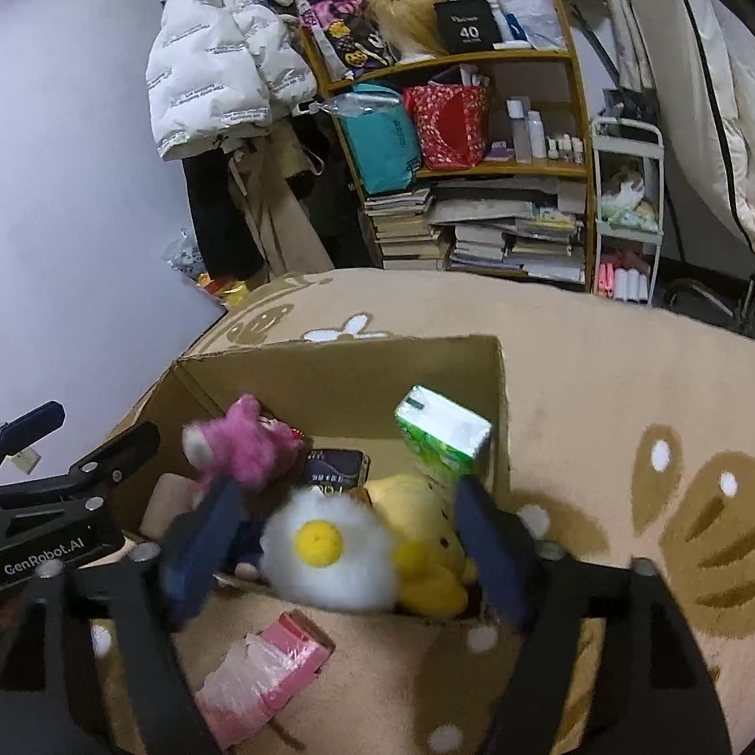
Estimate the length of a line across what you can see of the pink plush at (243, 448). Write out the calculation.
Actual size ≈ 5.6 cm
Edge pixels: (225, 415), (264, 486)
Size in pixels = √((264 − 225)² + (486 − 415)²) = 81 px
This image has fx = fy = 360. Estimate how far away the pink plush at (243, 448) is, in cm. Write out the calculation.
Depth = focal length × actual size ÷ size in pixels = 360 × 5.6 ÷ 81 = 24.9 cm
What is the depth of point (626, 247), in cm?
80.0
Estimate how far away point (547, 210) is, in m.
0.820
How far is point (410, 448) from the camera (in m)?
0.222
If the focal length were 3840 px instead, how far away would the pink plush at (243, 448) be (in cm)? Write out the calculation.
Depth = focal length × actual size ÷ size in pixels = 3840 × 5.6 ÷ 81 = 265.5 cm
